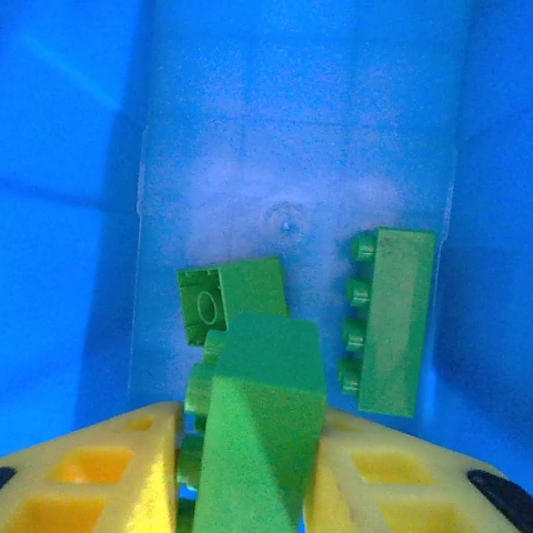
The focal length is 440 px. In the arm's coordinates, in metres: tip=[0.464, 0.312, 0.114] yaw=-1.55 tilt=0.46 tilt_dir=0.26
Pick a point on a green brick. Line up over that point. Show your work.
Green brick: at (260, 389)
Spot straight below the gripper: (241, 422)
Offset right in the image ≈ 0.005 m
Offset up in the image ≈ 0.015 m
Image right, in the arm's axes = (cos(yaw), sin(yaw)) = (cos(-1.55), sin(-1.55)) = (0.021, -1.000)
Image up, in the arm's axes = (-sin(yaw), cos(yaw)) = (1.000, 0.021)
Move = offset right × image right + offset up × image up = 0.005 × (0.021, -1.000) + 0.015 × (1.000, 0.021) = (0.015, -0.005) m
Target = tip + move = (0.464, 0.312) + (0.015, -0.005) = (0.479, 0.307) m
Length of the move = √(0.015² + (-0.005)²) = 0.016 m
Already lined up (within 0.02 m)? 0.016 < 0.02, so yes
